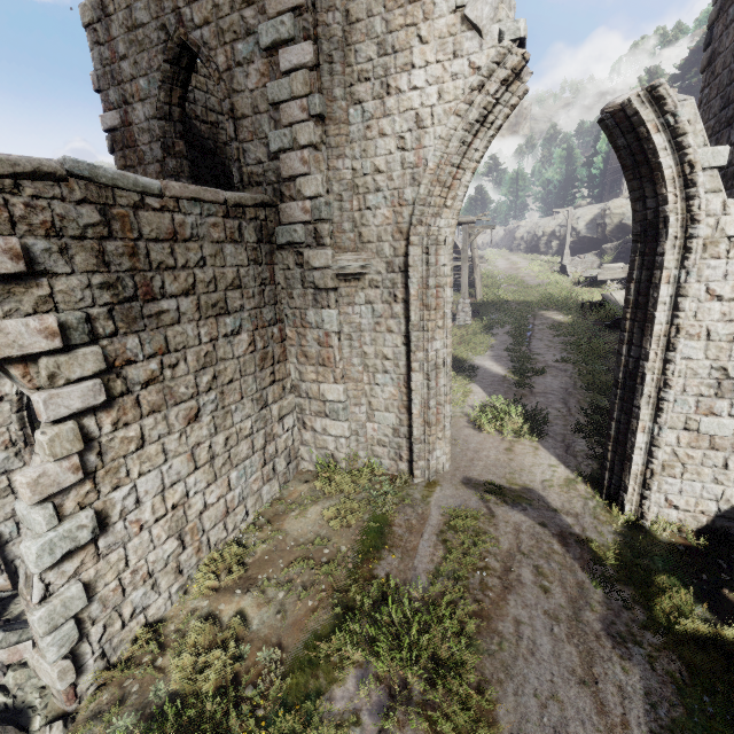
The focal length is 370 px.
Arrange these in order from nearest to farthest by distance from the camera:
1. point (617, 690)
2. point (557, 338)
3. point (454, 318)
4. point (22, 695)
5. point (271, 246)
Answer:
1. point (617, 690)
2. point (22, 695)
3. point (271, 246)
4. point (557, 338)
5. point (454, 318)

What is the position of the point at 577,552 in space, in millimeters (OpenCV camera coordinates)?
(3472, 3056, 6055)

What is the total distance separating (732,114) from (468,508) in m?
9.41

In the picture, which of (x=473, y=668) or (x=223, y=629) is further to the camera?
(x=223, y=629)

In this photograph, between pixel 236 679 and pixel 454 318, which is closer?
pixel 236 679

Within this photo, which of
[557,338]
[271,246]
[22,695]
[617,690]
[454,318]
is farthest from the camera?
[454,318]

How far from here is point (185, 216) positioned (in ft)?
18.9

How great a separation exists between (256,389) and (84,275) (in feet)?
11.7

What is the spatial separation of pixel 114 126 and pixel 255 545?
10008 mm

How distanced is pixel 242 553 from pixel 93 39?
1165cm

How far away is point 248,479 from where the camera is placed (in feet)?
24.5

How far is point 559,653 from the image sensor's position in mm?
4738

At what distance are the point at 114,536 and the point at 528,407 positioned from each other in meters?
9.79

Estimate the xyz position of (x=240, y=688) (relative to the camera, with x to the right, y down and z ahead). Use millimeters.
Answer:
(-1667, 4232, 4828)

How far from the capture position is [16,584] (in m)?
6.74

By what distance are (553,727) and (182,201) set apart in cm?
838

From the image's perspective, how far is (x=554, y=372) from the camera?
40.4ft

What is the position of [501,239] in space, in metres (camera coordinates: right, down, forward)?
(22.65, -21.49, 61.69)

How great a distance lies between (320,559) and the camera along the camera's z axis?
6.62 m

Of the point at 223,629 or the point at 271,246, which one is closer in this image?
the point at 223,629

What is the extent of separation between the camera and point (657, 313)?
5602mm

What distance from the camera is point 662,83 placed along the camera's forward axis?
15.9 ft

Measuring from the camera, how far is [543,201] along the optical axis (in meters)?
70.8
